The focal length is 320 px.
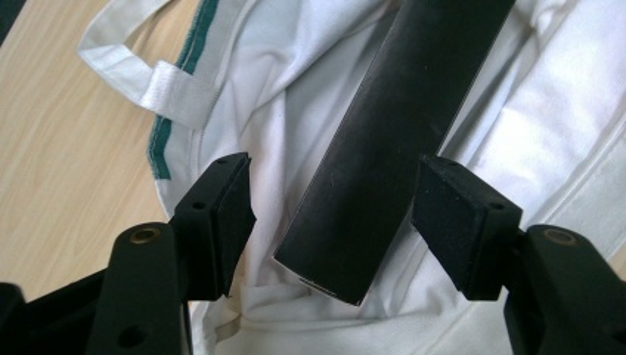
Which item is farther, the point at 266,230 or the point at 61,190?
the point at 61,190

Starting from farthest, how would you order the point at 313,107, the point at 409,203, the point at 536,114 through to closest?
the point at 313,107 → the point at 536,114 → the point at 409,203

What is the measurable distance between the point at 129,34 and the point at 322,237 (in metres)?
0.24

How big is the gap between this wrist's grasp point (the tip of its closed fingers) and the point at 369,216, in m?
0.05

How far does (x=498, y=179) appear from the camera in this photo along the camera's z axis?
0.17 meters

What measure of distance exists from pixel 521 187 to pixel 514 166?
1.2 centimetres

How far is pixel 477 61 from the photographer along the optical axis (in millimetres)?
149

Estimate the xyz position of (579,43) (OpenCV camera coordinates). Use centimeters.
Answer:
(13.8, -6.9, 16.5)

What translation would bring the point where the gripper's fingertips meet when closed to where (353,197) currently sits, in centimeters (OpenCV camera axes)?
(1.0, 0.8, 4.4)

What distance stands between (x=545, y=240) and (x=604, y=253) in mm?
118

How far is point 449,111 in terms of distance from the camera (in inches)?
5.92

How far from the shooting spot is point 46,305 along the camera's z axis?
62mm

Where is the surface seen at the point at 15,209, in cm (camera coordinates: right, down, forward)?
(-25.3, 2.7, 27.0)

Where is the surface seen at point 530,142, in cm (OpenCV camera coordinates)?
(12.1, -1.9, 17.7)

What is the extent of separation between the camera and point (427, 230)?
98 millimetres

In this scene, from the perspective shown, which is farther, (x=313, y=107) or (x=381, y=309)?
(x=313, y=107)

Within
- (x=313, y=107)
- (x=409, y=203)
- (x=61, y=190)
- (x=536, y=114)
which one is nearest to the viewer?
(x=409, y=203)

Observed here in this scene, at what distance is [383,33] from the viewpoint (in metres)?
0.22

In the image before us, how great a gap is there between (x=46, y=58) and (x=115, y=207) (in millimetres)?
154

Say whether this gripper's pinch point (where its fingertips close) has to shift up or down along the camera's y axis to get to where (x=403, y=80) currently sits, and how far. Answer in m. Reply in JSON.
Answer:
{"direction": "up", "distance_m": 0.049}

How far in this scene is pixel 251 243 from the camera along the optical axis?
18.5cm

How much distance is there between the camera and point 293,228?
161mm

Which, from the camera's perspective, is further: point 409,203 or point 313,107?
point 313,107

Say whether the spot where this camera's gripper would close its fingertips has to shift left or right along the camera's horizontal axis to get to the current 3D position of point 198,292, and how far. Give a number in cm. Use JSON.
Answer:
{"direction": "left", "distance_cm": 3.9}

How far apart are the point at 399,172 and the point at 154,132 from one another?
11.6 cm

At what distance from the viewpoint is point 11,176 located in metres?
0.28

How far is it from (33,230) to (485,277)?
0.33 m
